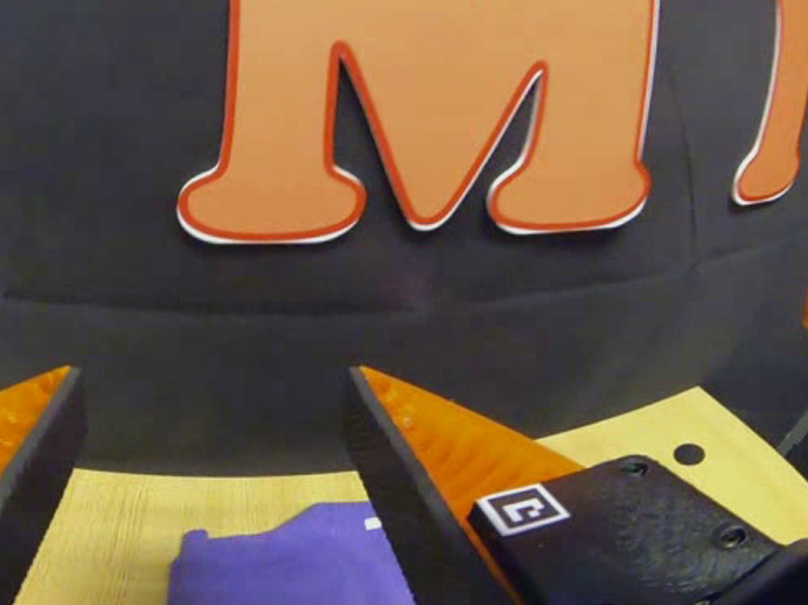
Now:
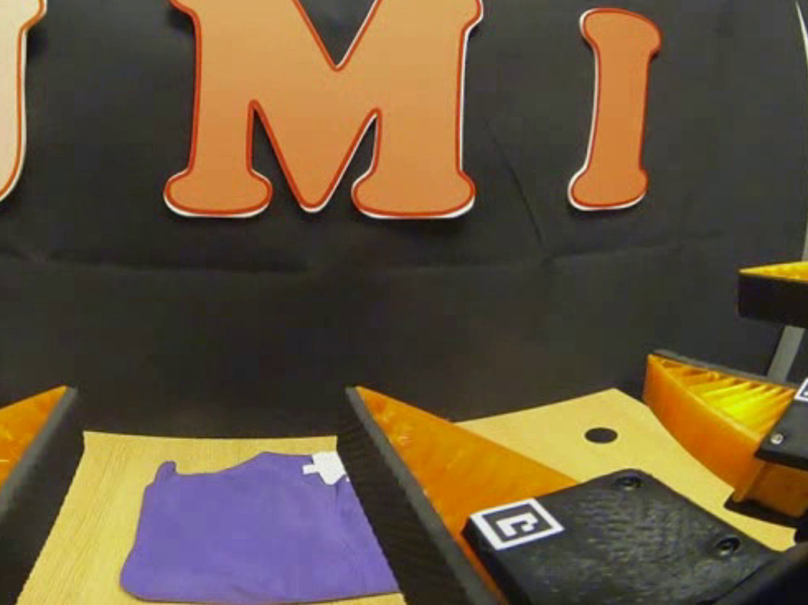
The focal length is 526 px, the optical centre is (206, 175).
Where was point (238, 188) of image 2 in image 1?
[307, 197]
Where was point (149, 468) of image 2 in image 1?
[172, 532]
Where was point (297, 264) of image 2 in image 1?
[393, 300]
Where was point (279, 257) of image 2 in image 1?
[364, 291]
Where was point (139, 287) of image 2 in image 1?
[146, 334]
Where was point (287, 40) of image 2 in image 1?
out of view
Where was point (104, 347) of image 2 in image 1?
[103, 401]
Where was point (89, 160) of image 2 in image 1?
[49, 150]
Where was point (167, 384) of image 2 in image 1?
[192, 438]
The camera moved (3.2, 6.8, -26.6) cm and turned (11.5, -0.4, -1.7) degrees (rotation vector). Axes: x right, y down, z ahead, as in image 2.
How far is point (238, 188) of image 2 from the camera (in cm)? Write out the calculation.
In image 1: (307, 197)
Lens distortion: small
Corrected for the turn = (307, 197) rotated by (-11.5, 0.4, 1.7) degrees = (312, 308)
Disparity in y = 308 - 188 = 120 px
Pixels from centre = 308 - 175 = 133 px
Depth = (focal length * move down - pixels from centre * move ahead) / disparity = (526 * 6.8 - 133 * (-26.6)) / 120 = (3576.8 - (-3537.8)) / 120 = 7114.6 / 120 = 59.3 cm
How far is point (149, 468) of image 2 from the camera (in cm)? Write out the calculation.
In image 1: (172, 532)
Lens distortion: too large to triangulate
Estimated depth ≈ 61.0 cm
